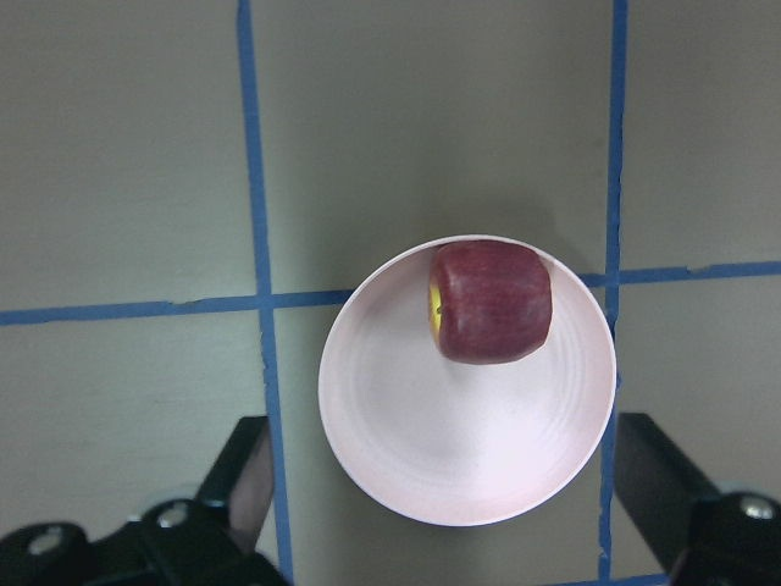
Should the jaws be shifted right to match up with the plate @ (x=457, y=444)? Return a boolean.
True
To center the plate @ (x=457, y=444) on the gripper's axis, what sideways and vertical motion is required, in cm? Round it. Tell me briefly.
You'd move 2 cm right and 12 cm down.
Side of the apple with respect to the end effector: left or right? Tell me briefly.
I'm going with right.
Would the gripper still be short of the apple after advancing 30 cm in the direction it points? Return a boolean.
False
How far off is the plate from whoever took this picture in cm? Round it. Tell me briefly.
I'd say 41 cm.
